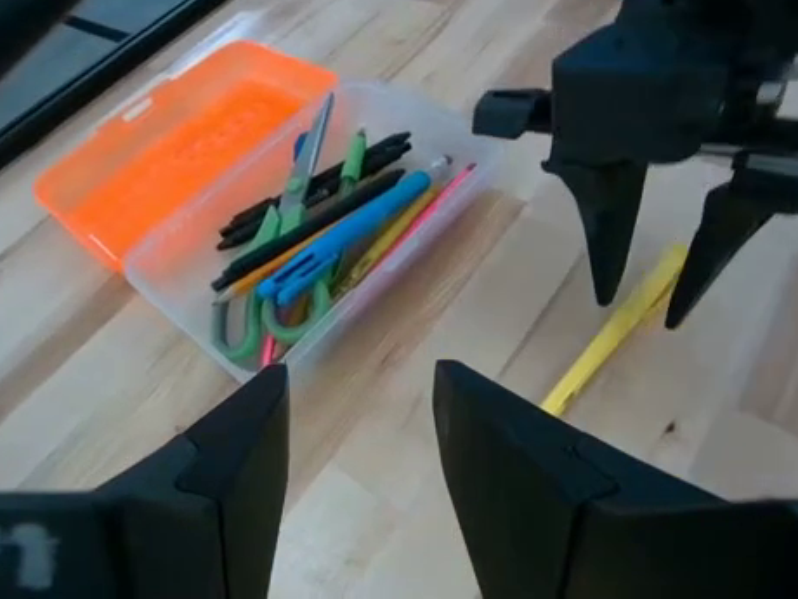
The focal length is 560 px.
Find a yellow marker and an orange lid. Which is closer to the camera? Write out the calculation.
Yellow marker: pixel (646, 301), depth ≈ 29.3 cm
Orange lid: pixel (167, 146), depth ≈ 45.4 cm
Comparison: 29.3 < 45.4
Closer to the camera: yellow marker
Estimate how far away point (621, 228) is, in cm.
26.8
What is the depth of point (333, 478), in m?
0.275
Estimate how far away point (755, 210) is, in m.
0.209
